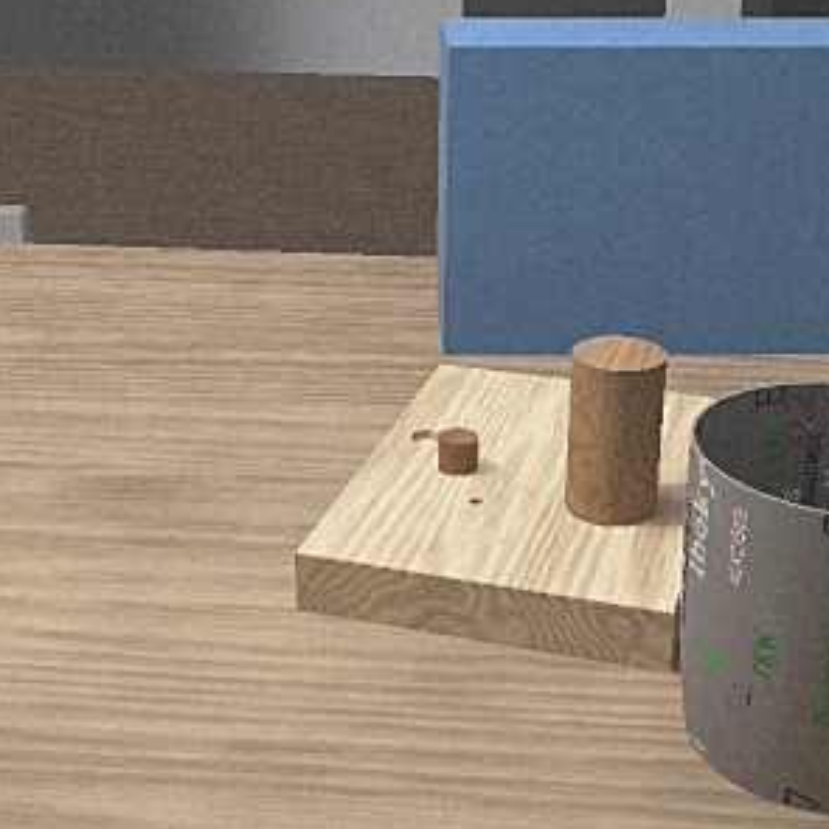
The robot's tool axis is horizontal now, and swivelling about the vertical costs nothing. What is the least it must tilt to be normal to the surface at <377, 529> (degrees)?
Approximately 90 degrees.

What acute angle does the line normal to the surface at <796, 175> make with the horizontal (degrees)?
Approximately 0 degrees.

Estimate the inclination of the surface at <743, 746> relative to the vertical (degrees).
Approximately 7 degrees.

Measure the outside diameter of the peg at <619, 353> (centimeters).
Approximately 3 cm.

